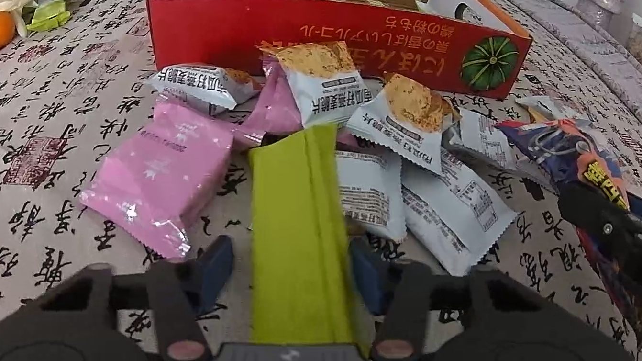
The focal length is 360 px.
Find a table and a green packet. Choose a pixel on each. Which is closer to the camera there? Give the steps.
Table: pixel (31, 136), depth ~ 21.6 cm
Green packet: pixel (299, 222), depth ~ 14.7 cm
Depths: 14.7 < 21.6
Answer: green packet
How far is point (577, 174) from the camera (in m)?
0.138
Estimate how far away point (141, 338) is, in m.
0.132
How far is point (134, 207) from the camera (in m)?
0.163
